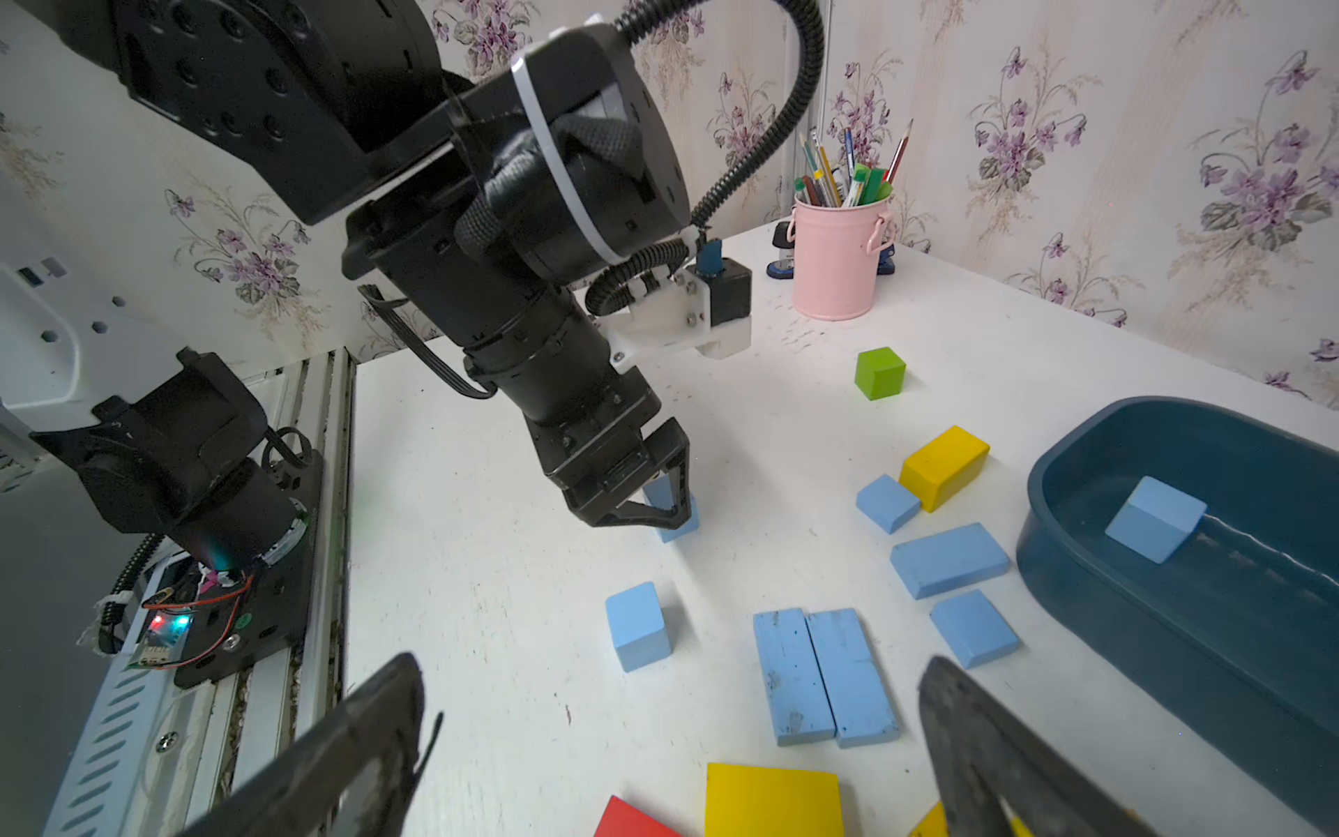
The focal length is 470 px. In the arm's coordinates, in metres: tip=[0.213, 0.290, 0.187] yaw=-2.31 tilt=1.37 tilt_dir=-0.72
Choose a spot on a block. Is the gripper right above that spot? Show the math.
Block: pixel (797, 699)
Spot straight below the gripper: below the picture
Gap right in the picture ≈ 0.045 m
Gap up in the picture ≈ 0.064 m
Picture right, in the arm's axes = (cos(yaw), sin(yaw)) = (cos(-2.31), sin(-2.31)) = (-0.674, -0.739)
Picture up, in the arm's axes = (-sin(yaw), cos(yaw)) = (0.739, -0.674)
Move = gap right × picture right + gap up × picture up = 0.045 × (-0.674, -0.739) + 0.064 × (0.739, -0.674) = (0.017, -0.076) m
Goal = tip + move = (0.213, 0.290) + (0.017, -0.076) = (0.230, 0.214) m
Length of the move = √(0.017² + (-0.076)²) = 0.078 m
Lined up (within 0.02 m)? 0.078 ≥ 0.02, so no
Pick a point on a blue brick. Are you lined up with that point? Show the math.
Blue brick: pixel (941, 562)
Spot straight below the gripper: below the picture
Gap right in the picture ≈ 0.148 m
Gap up in the picture ≈ 0.135 m
Picture right, in the arm's axes = (cos(yaw), sin(yaw)) = (cos(-2.31), sin(-2.31)) = (-0.674, -0.739)
Picture up, in the arm's axes = (-sin(yaw), cos(yaw)) = (0.739, -0.674)
Move = gap right × picture right + gap up × picture up = 0.148 × (-0.674, -0.739) + 0.135 × (0.739, -0.674) = (0.000, -0.200) m
Goal = tip + move = (0.213, 0.290) + (0.000, -0.200) = (0.213, 0.090) m
Length of the move = √(0.000² + (-0.200)²) = 0.200 m
Lined up (within 0.02 m)? 0.200 ≥ 0.02, so no
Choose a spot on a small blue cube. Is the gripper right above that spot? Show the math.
Small blue cube: pixel (1155, 521)
Spot straight below the gripper: below the picture
Gap right in the picture ≈ 0.270 m
Gap up in the picture ≈ 0.142 m
Picture right, in the arm's axes = (cos(yaw), sin(yaw)) = (cos(-2.31), sin(-2.31)) = (-0.674, -0.739)
Picture up, in the arm's axes = (-sin(yaw), cos(yaw)) = (0.739, -0.674)
Move = gap right × picture right + gap up × picture up = 0.270 × (-0.674, -0.739) + 0.142 × (0.739, -0.674) = (-0.077, -0.295) m
Goal = tip + move = (0.213, 0.290) + (-0.077, -0.295) = (0.136, -0.005) m
Length of the move = √((-0.077)² + (-0.295)²) = 0.305 m
Lined up (within 0.02 m)? 0.305 ≥ 0.02, so no
